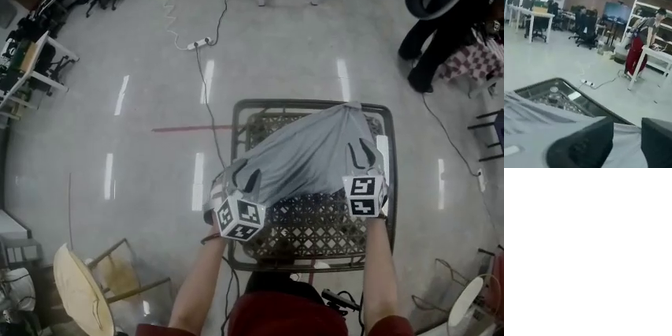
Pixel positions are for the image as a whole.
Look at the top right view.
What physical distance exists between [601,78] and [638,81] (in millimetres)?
813

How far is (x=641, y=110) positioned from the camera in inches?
57.23

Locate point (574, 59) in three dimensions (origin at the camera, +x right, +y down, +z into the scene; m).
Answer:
(-0.311, -0.553, 2.537)

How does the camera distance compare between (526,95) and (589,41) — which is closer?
(526,95)

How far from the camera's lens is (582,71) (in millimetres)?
2122

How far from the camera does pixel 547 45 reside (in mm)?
2973

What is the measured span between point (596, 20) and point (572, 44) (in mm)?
1075

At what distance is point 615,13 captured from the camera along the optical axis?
11.482 feet

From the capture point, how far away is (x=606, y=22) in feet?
12.95

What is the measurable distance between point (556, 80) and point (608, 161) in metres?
0.38

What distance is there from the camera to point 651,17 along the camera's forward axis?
1424 mm

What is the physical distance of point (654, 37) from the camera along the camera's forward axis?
1.70 m

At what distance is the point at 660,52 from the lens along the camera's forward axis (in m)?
1.47

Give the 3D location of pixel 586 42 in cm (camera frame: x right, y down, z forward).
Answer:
(-9.8, -139.3, 363.4)

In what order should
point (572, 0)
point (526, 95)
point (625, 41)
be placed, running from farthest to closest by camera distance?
point (572, 0) > point (625, 41) > point (526, 95)

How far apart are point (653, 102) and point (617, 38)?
3.12m

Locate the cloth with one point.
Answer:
[524,111]

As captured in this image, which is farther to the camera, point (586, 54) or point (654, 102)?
point (586, 54)
